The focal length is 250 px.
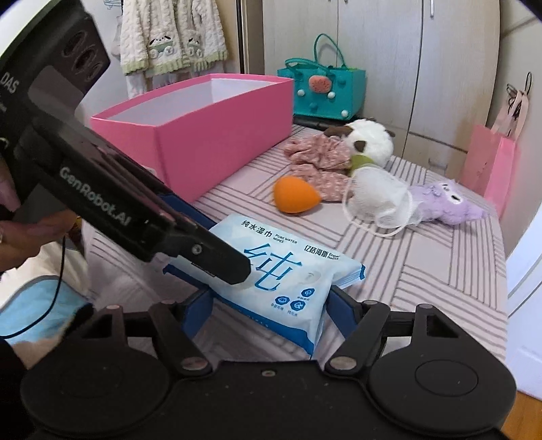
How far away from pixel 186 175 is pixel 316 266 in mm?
193

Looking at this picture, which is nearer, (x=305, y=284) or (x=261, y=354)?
(x=305, y=284)

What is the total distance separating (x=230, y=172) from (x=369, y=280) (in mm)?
231

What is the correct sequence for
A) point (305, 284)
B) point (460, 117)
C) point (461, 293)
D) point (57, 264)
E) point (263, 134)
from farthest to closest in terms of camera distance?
point (460, 117)
point (57, 264)
point (263, 134)
point (461, 293)
point (305, 284)

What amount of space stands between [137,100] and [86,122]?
137.4 cm

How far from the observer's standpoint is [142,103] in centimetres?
36.1

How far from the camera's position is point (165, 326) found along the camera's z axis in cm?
7.6

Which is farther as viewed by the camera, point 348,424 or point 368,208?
point 368,208

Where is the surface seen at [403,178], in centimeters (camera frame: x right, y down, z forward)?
(21.3, -8.7, 34.8)

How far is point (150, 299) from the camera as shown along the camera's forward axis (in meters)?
0.204

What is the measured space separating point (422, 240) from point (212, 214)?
0.802 feet

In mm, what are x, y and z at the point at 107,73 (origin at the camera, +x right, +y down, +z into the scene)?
(-1050, -1057, 1152)

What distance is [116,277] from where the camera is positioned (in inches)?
8.67

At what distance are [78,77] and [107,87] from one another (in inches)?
66.49

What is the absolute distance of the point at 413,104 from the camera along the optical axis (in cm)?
83.3

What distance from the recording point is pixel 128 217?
8.4 centimetres

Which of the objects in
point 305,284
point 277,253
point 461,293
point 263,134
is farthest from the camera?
point 263,134

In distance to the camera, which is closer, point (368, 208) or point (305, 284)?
point (305, 284)

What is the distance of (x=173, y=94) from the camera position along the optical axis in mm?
409

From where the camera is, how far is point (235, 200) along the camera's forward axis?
0.998ft

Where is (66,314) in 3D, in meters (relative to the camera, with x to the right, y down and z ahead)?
(-0.282, 0.112, 0.258)

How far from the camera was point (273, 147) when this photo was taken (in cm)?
41.2

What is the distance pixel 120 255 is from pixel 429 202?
360 millimetres
